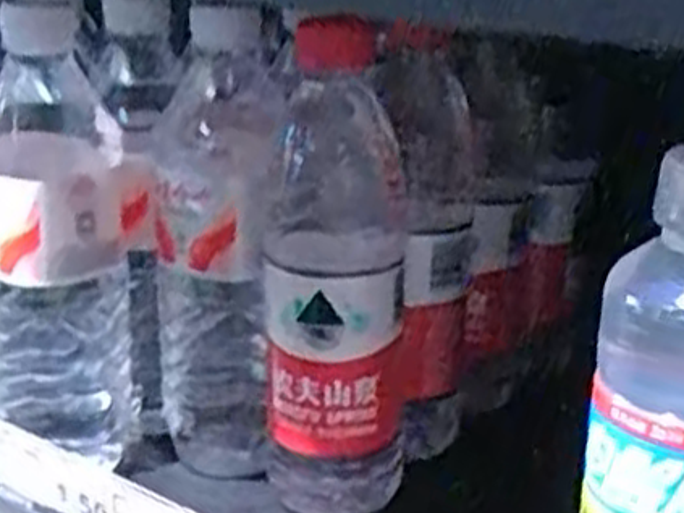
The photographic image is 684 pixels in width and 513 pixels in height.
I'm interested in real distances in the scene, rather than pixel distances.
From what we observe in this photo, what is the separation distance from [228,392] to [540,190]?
219 mm

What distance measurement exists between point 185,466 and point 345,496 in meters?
0.093

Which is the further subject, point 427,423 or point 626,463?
point 427,423

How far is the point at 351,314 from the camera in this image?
1.575 ft

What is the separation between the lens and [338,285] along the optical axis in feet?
1.570

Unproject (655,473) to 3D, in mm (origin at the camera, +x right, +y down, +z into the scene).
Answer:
(90, 62, 324)

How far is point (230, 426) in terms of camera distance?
1.830ft

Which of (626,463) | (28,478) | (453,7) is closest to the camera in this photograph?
(626,463)

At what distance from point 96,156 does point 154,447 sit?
0.516 ft

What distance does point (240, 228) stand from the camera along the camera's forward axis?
514 millimetres

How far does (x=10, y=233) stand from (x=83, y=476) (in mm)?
114

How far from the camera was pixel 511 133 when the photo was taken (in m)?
0.637

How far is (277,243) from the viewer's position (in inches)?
19.71

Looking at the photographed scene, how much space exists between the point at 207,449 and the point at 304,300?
0.125 meters

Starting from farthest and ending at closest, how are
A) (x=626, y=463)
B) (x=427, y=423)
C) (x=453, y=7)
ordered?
(x=427, y=423)
(x=453, y=7)
(x=626, y=463)

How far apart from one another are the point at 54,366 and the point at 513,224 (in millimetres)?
246

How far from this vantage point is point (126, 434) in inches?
23.15

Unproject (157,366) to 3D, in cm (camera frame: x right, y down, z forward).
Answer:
(-9.3, 5.5, 56.6)

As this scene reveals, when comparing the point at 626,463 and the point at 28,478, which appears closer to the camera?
the point at 626,463

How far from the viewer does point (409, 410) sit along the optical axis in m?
0.574

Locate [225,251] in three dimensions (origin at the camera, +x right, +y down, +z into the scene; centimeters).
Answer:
(-5.4, -0.2, 52.5)

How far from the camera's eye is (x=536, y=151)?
2.064ft

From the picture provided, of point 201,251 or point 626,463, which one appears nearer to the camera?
point 626,463
